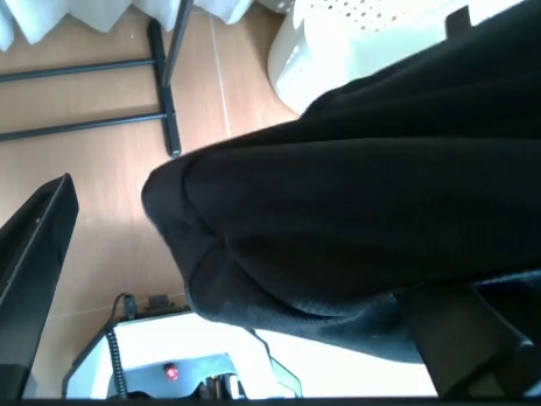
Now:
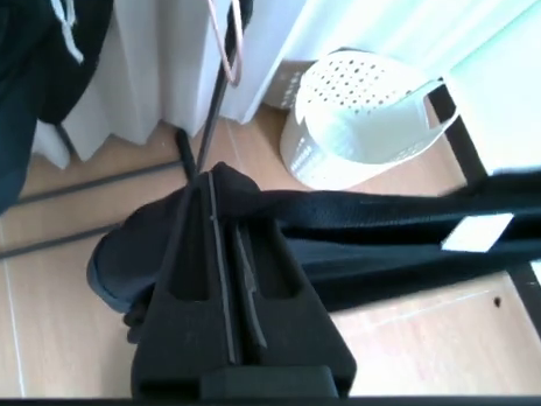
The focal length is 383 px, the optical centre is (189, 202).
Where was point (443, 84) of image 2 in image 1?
[465, 6]
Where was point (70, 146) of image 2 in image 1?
[12, 20]
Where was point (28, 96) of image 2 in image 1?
out of view
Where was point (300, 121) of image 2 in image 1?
[297, 25]
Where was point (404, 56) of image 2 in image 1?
out of view
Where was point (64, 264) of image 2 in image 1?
[3, 164]
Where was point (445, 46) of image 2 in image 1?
out of view
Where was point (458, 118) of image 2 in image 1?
hidden
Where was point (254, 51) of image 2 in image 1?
out of view
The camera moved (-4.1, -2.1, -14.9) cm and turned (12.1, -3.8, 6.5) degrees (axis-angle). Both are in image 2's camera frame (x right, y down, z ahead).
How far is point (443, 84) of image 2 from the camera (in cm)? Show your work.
In image 1: (465, 6)
Lens distortion: too large to triangulate
Estimated depth ≈ 144.9 cm
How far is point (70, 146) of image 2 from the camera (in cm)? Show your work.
In image 1: (12, 20)
Lens distortion: small
Without the rotation = (12, 20) rotated by (-12.1, 3.8, -6.5) degrees = (39, 132)
Parallax in x = 39 - 70 = -31 px
Pixels from centre = 39 - 189 = -150 px
Depth = (focal length × move right - pixels from centre × move ahead) / parallax = (383 × (-4.1) - (-150) × (-14.9)) / (-31) = (-1570.3 - 2235) / (-31) = -3805.3 / (-31) = 122.8 cm
